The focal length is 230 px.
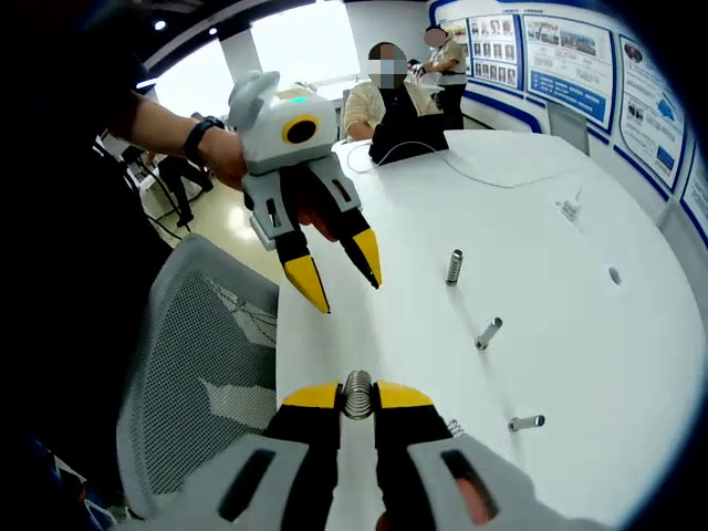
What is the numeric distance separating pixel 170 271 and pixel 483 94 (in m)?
3.730

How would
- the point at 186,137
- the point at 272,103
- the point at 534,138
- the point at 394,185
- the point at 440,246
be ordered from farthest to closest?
1. the point at 534,138
2. the point at 394,185
3. the point at 440,246
4. the point at 186,137
5. the point at 272,103

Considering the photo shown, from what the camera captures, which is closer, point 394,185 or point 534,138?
point 394,185

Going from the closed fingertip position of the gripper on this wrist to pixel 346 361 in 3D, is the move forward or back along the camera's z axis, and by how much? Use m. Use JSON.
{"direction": "forward", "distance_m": 0.134}

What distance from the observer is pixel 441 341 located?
0.254 meters

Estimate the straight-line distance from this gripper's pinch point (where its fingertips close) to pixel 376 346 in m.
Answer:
0.143

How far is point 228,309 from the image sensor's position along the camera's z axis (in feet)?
0.919

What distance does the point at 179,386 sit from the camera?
18.3cm

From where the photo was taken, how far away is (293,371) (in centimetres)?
25.9

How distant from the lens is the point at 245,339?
288 mm

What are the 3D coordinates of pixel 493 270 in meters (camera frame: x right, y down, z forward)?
(0.197, -0.005, 0.299)

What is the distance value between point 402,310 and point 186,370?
0.277 m

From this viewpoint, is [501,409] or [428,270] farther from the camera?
[428,270]

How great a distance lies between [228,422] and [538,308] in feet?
1.420

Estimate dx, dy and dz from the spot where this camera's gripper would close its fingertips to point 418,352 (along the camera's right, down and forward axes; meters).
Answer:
(0.065, 0.028, 0.126)

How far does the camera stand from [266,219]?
16.6 centimetres

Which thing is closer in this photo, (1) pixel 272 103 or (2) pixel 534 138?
(1) pixel 272 103

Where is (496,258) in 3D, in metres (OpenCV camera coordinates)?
(0.210, -0.024, 0.311)

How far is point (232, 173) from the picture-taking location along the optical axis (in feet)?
0.628

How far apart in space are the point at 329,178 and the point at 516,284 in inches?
11.11

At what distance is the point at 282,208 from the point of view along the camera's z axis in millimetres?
173

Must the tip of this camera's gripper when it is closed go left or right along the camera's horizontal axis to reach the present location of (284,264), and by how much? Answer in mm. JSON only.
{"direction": "left", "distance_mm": 58}

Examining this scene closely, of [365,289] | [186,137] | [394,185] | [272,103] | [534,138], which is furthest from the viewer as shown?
[534,138]

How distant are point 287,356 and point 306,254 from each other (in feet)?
0.537

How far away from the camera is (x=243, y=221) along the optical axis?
1974 millimetres

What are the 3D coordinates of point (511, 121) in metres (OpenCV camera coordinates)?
(1.871, -1.872, 1.923)

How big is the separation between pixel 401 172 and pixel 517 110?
2.756 meters
